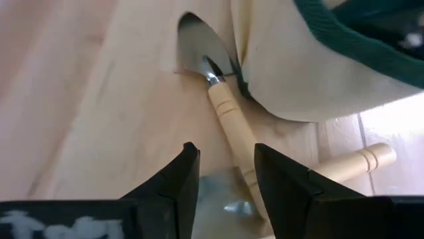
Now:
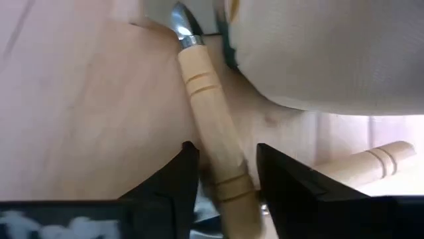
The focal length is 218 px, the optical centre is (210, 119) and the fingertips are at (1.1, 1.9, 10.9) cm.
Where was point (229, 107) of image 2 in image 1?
[248, 123]
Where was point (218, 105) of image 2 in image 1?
[239, 121]
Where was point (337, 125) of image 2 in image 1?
[333, 133]
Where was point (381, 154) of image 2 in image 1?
[366, 153]
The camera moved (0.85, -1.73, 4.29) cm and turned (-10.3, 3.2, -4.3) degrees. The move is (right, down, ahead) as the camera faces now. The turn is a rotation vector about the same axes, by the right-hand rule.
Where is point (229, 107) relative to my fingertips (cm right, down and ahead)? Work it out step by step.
In image 1: (248, 123)
Lens distortion: small
With the camera's turn undone = (248, 123) rotated by (10.3, -3.2, 4.3) degrees = (237, 86)
Parallax in y = 86 - 107 = -21 px
Pixels from centre = 86 - 119 = -33 px
Depth = (focal length * move down - pixels from centre * move ahead) / parallax = (218 * (-1.73) - (-33) * 4.29) / (-21) = (-377.14 - (-141.57)) / (-21) = -235.57 / (-21) = 11.2 cm
Right of the camera = (x - centre x) * depth / focal length = (229 - 210) * 11.2 / 218 = 1.0 cm
Down from the camera = (y - centre y) * depth / focal length = (107 - 119) * 11.2 / 218 = -0.6 cm
Offset = (right, down, depth) - fingertips = (1.0, -0.6, 11.2) - (1.1, 1.9, 10.9) = (-0.1, -2.5, 0.3) cm
Between the fingers? no
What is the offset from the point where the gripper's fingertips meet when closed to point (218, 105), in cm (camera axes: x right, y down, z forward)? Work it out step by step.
In image 1: (239, 121)
Lens distortion: small
With the camera's turn undone = (239, 121) rotated by (10.3, -3.2, 4.3) degrees = (228, 83)
Parallax in y = 83 - 105 = -22 px
Pixels from centre = 83 - 119 = -36 px
Depth = (focal length * move down - pixels from centre * move ahead) / parallax = (218 * (-1.73) - (-36) * 4.29) / (-22) = (-377.14 - (-154.44)) / (-22) = -222.7 / (-22) = 10.1 cm
Right of the camera = (x - centre x) * depth / focal length = (218 - 210) * 10.1 / 218 = 0.4 cm
Down from the camera = (y - centre y) * depth / focal length = (105 - 119) * 10.1 / 218 = -0.6 cm
Offset = (right, down, depth) - fingertips = (0.4, -0.6, 10.1) - (1.1, 1.9, 10.9) = (-0.7, -2.5, -0.8) cm
Between the fingers? no
